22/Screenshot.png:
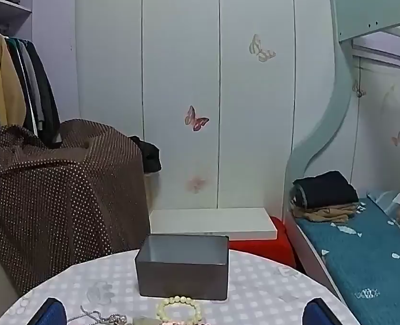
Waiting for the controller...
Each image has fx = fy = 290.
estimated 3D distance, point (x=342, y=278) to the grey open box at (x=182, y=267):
0.75 m
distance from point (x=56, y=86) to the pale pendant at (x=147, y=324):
1.41 m
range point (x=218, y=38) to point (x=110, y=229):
1.10 m
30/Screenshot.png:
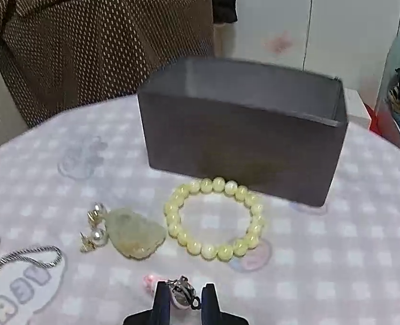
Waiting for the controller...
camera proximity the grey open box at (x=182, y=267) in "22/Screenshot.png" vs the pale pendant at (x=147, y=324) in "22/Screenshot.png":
the pale pendant
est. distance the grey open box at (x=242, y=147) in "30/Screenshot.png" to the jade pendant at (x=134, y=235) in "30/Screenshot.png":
0.09 m
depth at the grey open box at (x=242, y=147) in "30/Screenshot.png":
0.20 m
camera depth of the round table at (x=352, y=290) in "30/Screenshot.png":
0.15 m
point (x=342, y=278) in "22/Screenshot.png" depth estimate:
0.89 m
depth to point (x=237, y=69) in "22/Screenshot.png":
1.49 m
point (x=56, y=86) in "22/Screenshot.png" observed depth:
1.41 m
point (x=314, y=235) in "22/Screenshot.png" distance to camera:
1.22 m
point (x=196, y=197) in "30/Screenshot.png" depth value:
0.21 m
